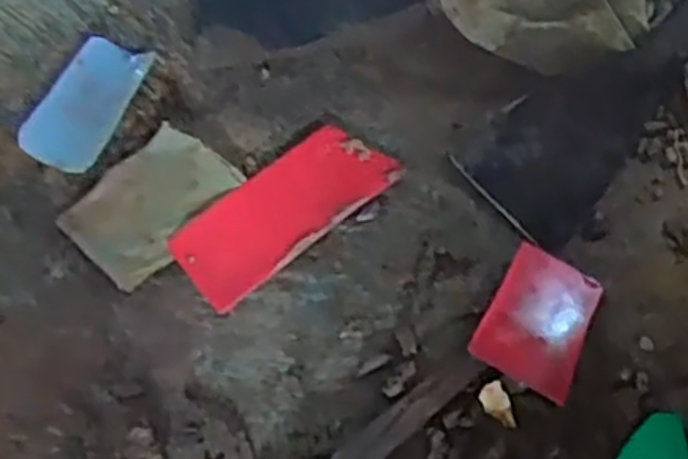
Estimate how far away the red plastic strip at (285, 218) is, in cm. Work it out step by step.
Edge pixels: (198, 290), (379, 150)
Physical size ≈ 11.2 cm
Size in pixels = √((379 - 198)² + (290 - 150)²) = 229 px
Focal length ≈ 930 px
Depth = focal length · physical size / size in pixels = 930 · 11.2 / 229 = 45.5 cm
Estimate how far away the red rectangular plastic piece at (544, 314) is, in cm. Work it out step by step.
Edge pixels: (572, 266), (512, 379)
Physical size ≈ 5.9 cm
Size in pixels = √((572 - 512)² + (379 - 266)²) = 128 px
Depth = focal length · physical size / size in pixels = 930 · 5.9 / 128 = 42.9 cm
